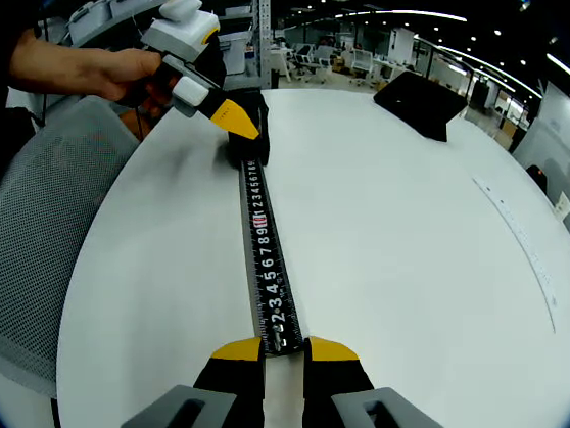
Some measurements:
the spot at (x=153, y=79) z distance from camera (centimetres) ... 17
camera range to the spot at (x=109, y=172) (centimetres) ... 27
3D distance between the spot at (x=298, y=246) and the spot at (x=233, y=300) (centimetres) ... 7
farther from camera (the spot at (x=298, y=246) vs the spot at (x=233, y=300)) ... spot at (x=298, y=246)
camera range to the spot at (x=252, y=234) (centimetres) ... 16
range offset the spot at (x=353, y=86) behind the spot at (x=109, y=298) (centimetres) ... 315
